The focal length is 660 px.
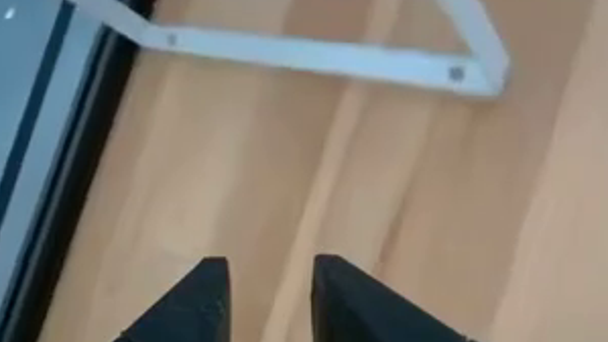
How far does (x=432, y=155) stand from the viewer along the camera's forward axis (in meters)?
0.303

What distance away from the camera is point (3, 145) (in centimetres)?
180.8

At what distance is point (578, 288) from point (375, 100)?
121 millimetres

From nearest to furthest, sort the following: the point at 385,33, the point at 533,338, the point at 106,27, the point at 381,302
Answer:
the point at 381,302 → the point at 533,338 → the point at 385,33 → the point at 106,27

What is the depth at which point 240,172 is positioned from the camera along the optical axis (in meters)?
0.346

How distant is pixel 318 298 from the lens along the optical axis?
3.73 inches

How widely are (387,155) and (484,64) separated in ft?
0.206

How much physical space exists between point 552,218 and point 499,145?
38mm

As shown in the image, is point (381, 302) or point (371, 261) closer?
point (381, 302)

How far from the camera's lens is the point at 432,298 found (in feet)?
0.932

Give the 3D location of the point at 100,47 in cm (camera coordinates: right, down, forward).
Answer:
(-12.8, -7.8, 40.1)

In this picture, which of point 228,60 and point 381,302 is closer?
point 381,302

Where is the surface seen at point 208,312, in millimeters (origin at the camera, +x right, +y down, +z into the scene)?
(-12, 18, 82)

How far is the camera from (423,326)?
0.266ft

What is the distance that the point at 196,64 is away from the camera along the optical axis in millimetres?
385

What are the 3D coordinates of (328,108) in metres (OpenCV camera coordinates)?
(0.011, -0.031, 0.334)

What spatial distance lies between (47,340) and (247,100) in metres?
0.187

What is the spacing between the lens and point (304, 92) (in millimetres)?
343

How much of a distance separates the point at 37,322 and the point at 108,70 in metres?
0.163

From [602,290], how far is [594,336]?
0.056 ft

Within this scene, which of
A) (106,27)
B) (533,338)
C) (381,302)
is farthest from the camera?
(106,27)

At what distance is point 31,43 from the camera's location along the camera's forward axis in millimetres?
1904
